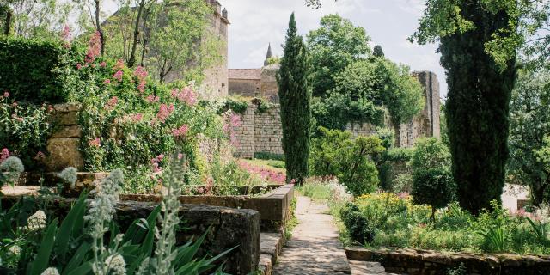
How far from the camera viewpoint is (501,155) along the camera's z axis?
10273mm

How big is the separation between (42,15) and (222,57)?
844cm

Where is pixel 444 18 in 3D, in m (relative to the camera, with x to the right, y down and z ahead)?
(2.77, -1.94, 7.94)

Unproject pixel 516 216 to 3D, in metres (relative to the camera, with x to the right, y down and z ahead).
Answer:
(4.93, 1.63, 9.96)

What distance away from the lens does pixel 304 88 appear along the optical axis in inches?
706

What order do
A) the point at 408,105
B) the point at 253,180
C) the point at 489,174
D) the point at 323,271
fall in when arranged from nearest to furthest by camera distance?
the point at 323,271
the point at 253,180
the point at 489,174
the point at 408,105

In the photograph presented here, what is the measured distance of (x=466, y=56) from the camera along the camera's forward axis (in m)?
10.6

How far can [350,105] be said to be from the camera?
27.0 metres

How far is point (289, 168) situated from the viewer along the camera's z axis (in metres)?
17.5

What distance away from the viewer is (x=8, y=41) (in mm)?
7938

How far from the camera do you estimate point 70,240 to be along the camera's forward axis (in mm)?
2381

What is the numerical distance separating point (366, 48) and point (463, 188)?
79.4 ft

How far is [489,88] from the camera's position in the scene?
1034 centimetres

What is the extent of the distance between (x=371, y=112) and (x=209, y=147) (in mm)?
15586

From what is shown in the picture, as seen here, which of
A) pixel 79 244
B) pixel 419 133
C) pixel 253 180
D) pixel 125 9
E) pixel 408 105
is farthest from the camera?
pixel 419 133

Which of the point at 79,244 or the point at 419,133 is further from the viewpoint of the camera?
the point at 419,133

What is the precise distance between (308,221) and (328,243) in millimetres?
2298

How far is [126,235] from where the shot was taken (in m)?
2.54

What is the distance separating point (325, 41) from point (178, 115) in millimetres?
24738

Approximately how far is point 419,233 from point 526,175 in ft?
42.4

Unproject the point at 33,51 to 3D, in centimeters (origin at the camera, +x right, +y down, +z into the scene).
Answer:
(-392, -139, 789)

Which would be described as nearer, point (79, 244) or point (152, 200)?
point (79, 244)

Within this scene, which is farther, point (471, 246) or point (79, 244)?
point (471, 246)
